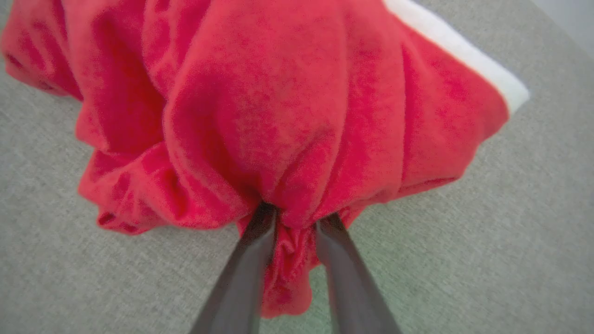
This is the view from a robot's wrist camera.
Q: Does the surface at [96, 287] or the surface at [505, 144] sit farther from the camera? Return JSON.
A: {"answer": "surface at [505, 144]"}
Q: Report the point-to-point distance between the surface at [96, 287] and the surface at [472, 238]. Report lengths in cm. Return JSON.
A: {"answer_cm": 17.5}
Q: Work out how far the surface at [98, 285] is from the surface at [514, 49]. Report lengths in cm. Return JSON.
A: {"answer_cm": 26.5}
